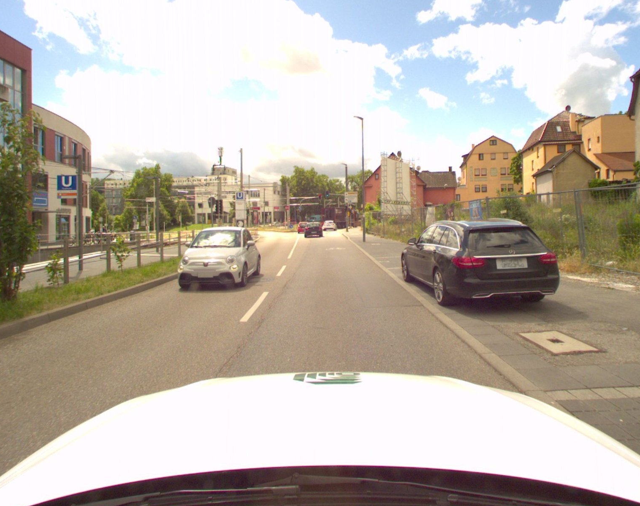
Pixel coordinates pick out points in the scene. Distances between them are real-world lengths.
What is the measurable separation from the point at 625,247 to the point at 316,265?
367 inches

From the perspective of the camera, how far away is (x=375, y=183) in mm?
61864

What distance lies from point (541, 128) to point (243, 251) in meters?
64.0

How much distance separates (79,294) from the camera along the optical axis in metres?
8.39

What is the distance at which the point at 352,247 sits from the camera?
23.8 metres

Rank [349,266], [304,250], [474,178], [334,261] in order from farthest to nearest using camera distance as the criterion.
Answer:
[474,178]
[304,250]
[334,261]
[349,266]

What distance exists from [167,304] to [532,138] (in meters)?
69.6

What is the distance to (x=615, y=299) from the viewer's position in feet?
22.9

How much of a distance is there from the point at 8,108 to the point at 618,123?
60638mm

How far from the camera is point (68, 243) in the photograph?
10178 millimetres

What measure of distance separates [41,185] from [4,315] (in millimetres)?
2104

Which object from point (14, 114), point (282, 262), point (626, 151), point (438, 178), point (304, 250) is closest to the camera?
point (14, 114)

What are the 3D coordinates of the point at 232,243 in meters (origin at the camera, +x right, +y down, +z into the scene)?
(-2.75, -0.30, 12.86)

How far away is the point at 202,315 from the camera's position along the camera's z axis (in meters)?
7.06

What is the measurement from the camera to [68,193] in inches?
563

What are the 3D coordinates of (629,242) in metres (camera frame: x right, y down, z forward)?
(7.94, -0.28, 10.51)

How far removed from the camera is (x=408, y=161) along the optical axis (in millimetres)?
42425

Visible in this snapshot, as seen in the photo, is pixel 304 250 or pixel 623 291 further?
pixel 304 250

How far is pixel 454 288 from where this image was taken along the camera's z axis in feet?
21.5

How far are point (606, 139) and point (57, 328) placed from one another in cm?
6007

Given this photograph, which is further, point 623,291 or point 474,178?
point 474,178

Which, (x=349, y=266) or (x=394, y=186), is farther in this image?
(x=394, y=186)

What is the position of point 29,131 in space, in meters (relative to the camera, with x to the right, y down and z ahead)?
(-4.81, -1.99, 6.64)
